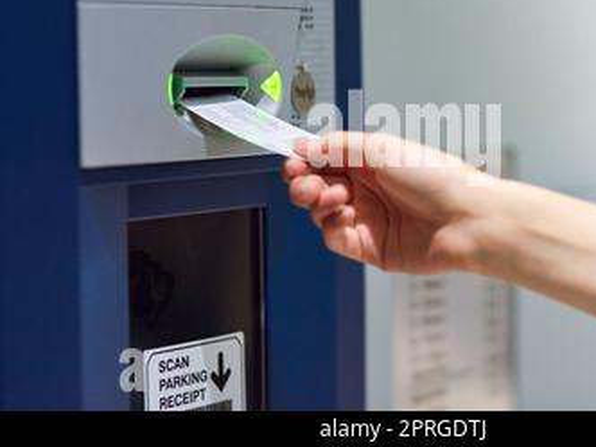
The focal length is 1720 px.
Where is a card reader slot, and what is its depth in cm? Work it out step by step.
Pixel: (207, 87)
Endpoints: (171, 88), (248, 85)
Span in the image = √((248 - 171)² + (88 - 85)²) = 77 px
True span ≈ 5.7 cm
Distance from the camera = focal length · true span / span in the image = 1720 · 5.7 / 77 = 127.3 cm
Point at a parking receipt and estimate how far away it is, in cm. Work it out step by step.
Pixel: (248, 124)
Endpoints: (184, 101), (316, 139)
Span in the image = √((316 - 184)² + (139 - 101)²) = 137 px
True span ≈ 10.0 cm
Distance from the camera = focal length · true span / span in the image = 1720 · 10.0 / 137 = 125.5 cm
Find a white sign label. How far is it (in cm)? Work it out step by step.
Pixel: (196, 376)
Endpoints: (144, 386), (243, 368)
Span in the image = √((243 - 144)² + (386 - 368)²) = 101 px
True span ≈ 7.5 cm
Distance from the camera = focal length · true span / span in the image = 1720 · 7.5 / 101 = 127.7 cm
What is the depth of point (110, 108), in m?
1.184
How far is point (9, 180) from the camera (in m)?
1.178
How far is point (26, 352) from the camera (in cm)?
119.2
